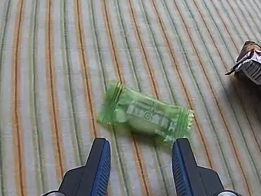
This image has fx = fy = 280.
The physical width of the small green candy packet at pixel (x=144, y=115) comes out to 2.0 cm.
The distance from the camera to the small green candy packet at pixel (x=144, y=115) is 13.7 cm.
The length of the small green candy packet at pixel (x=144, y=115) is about 4.8 cm.
